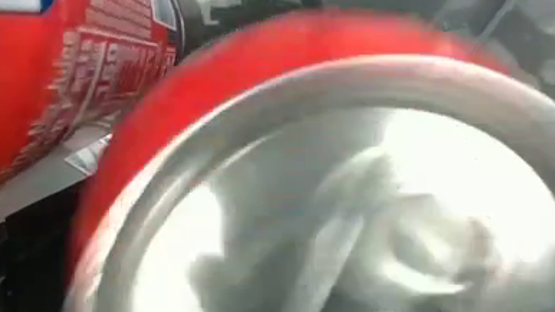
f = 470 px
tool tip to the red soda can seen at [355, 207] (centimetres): 5.0
